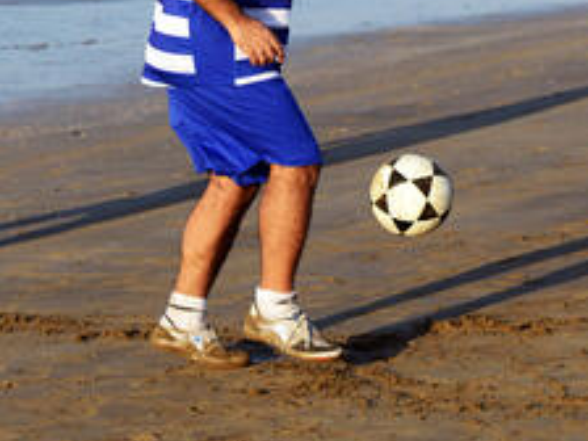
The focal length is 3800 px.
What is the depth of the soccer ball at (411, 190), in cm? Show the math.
Edge pixels: (411, 153), (411, 238)
True span ≈ 31.1 cm
Span in pixels = 238 - 153 = 85 px
Depth = focal length · true span / span in pixels = 3800 · 31.1 / 85 = 1390.4 cm
